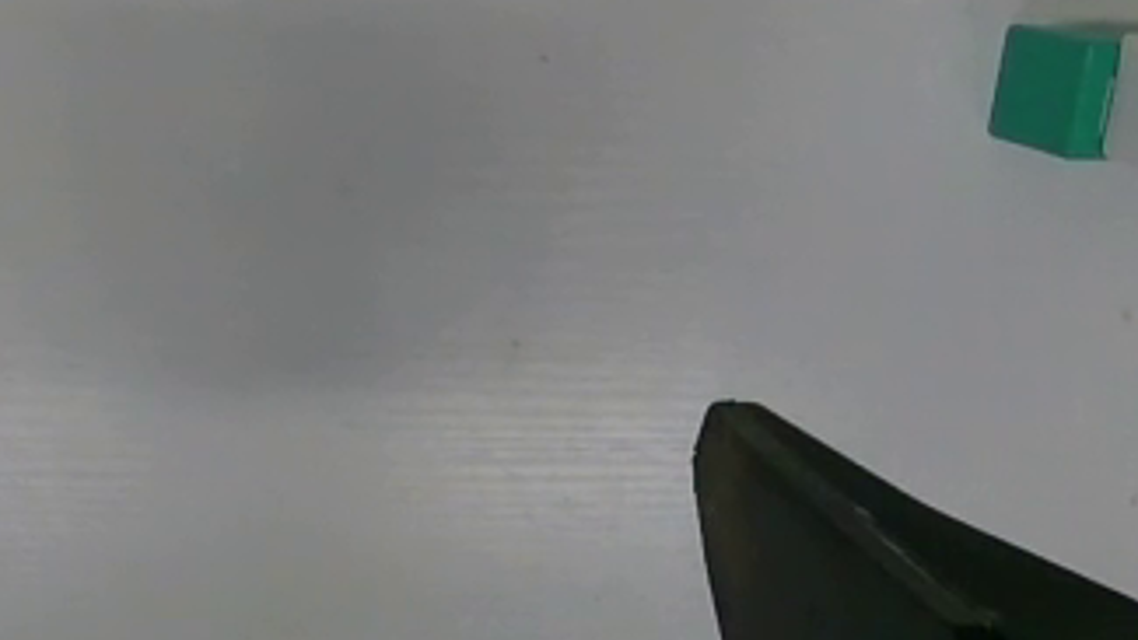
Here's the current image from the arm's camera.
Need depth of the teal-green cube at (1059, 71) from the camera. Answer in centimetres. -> roughly 33.8 centimetres
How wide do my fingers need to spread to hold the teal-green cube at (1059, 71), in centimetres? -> roughly 2.9 centimetres
